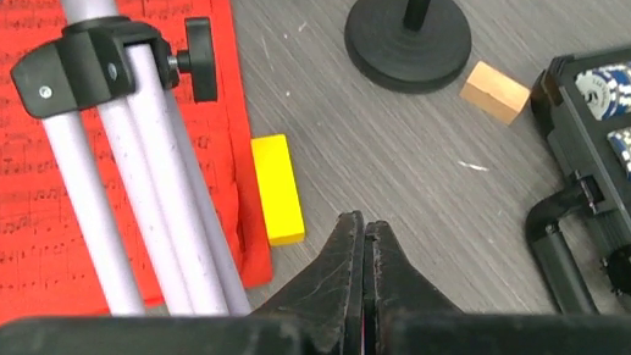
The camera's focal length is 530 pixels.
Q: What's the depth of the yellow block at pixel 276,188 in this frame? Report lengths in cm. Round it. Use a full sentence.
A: In camera coordinates, the yellow block at pixel 276,188 has a depth of 37 cm.
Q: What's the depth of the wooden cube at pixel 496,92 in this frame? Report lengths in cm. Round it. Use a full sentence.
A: In camera coordinates, the wooden cube at pixel 496,92 has a depth of 43 cm.
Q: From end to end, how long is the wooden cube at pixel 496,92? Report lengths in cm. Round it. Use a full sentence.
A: In the real world, the longest dimension of the wooden cube at pixel 496,92 is about 5 cm.
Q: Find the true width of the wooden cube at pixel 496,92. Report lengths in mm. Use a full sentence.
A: The real-world width of the wooden cube at pixel 496,92 is close to 33 mm.
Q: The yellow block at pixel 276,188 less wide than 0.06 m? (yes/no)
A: yes
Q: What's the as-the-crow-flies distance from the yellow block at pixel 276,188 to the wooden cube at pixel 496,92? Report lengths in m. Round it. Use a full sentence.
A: From the yellow block at pixel 276,188 to the wooden cube at pixel 496,92 it is 0.19 m.
